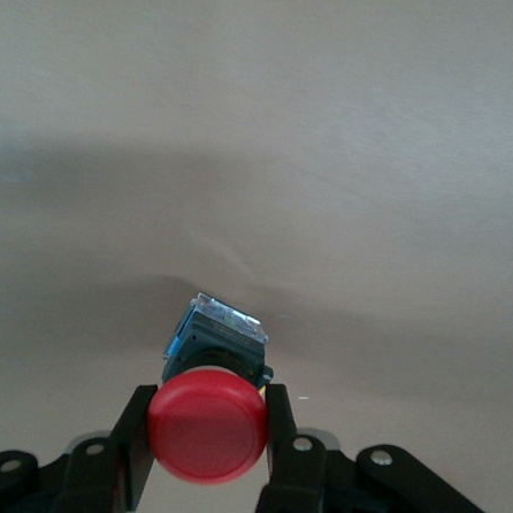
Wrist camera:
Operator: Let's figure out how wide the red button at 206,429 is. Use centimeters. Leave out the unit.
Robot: 3.6
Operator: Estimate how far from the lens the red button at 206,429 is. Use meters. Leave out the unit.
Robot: 0.134
